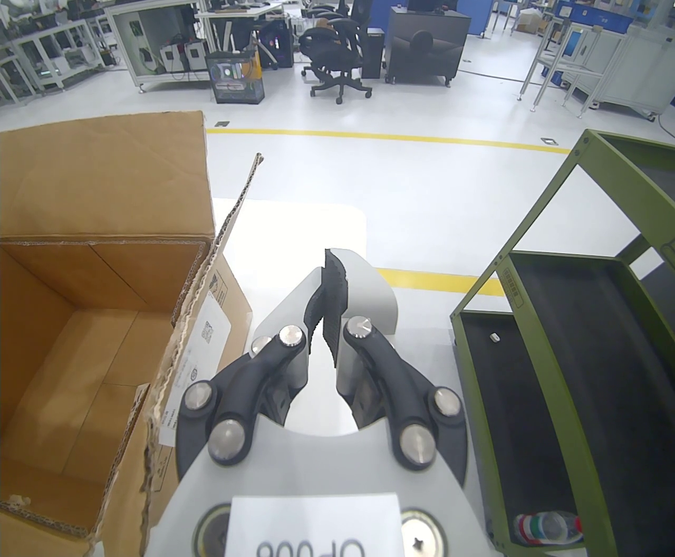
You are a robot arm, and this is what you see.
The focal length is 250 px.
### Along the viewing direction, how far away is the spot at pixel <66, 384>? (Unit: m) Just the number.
0.3

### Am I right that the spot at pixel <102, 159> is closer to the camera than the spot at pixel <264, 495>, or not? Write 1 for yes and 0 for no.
0

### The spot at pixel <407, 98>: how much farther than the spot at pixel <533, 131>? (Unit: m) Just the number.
0.4

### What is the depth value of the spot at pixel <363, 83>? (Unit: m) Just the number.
2.8

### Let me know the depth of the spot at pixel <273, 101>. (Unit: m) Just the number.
2.6

